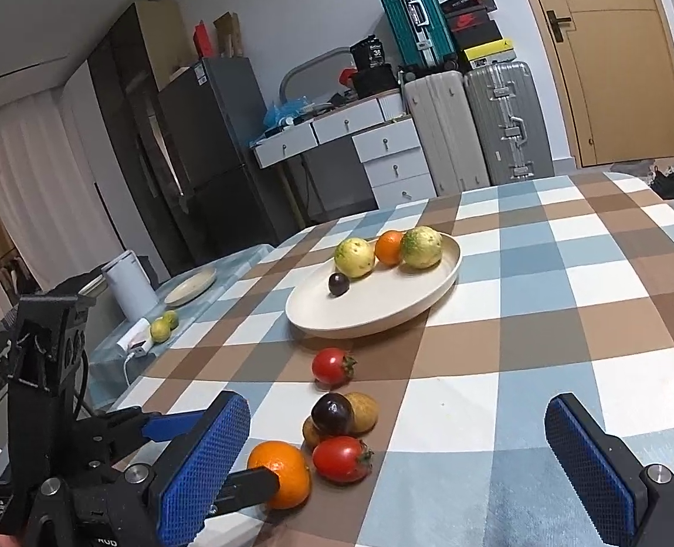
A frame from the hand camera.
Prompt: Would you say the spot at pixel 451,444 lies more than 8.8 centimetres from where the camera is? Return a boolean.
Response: true

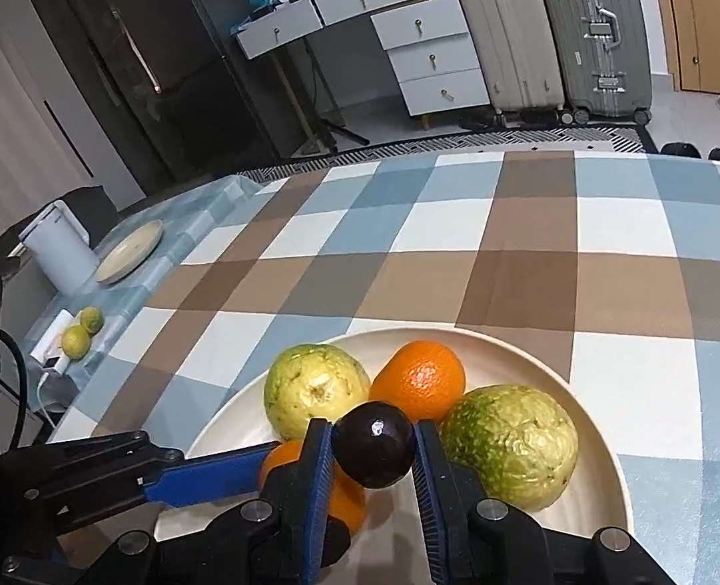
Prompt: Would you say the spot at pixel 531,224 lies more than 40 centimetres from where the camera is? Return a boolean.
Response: false

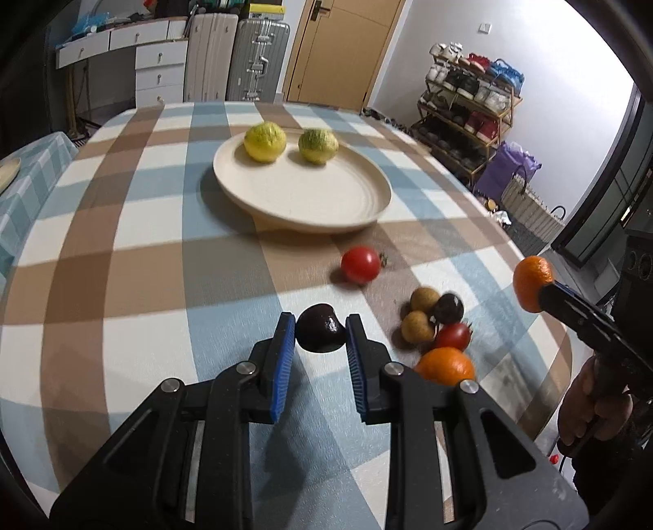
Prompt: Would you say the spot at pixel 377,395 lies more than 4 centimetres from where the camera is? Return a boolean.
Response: true

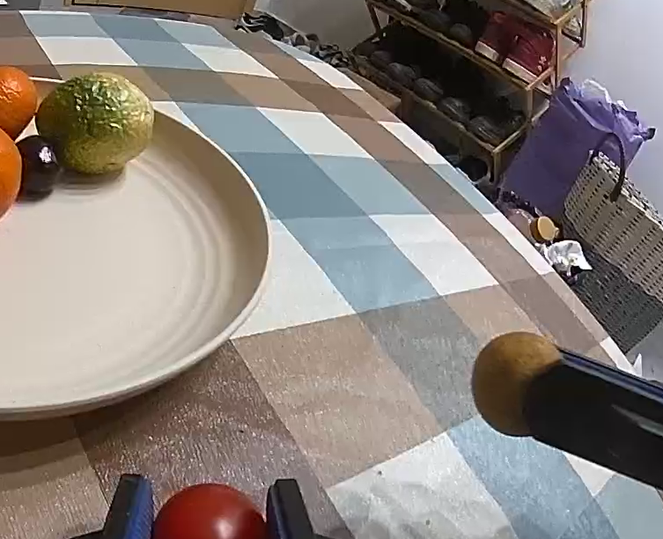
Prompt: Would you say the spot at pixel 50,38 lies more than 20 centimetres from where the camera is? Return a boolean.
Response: true

